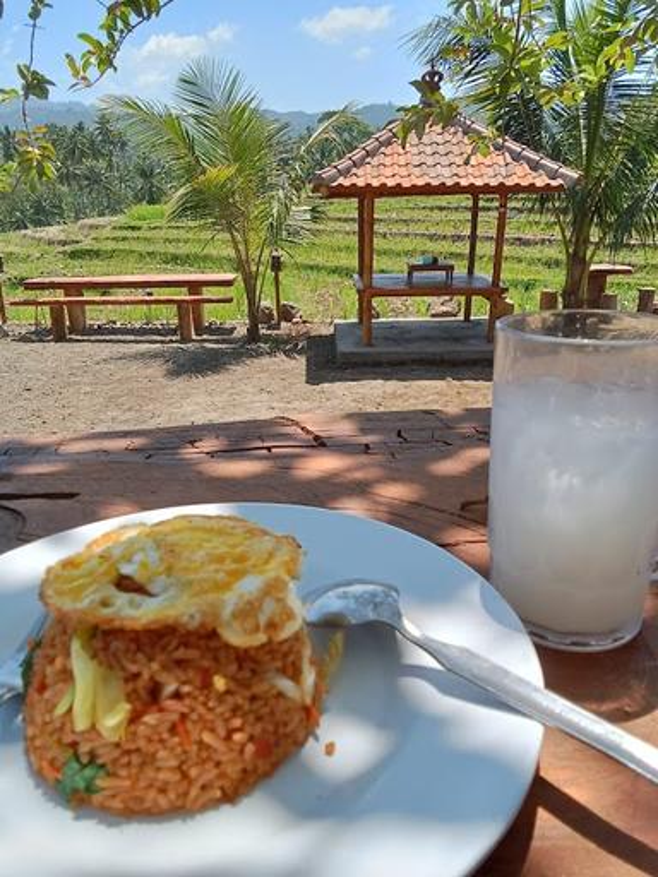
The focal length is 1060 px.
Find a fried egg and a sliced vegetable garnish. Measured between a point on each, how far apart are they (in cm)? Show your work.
Fried egg: at (182, 578), depth ≈ 41.3 cm
Sliced vegetable garnish: at (96, 692), depth ≈ 39.9 cm
Offset across the image ≈ 5.1 cm
Depth offset = 41.3 − 39.9 = 1.4 cm
Distance = √(offset across the image² + depth offset²) = √(5.1² + 1.4²) = 5.3 cm
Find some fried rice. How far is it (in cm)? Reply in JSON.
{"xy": [172, 718], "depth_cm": 39.9}
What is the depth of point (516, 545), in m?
0.486
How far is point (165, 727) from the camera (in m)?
0.398
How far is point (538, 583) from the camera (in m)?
0.479
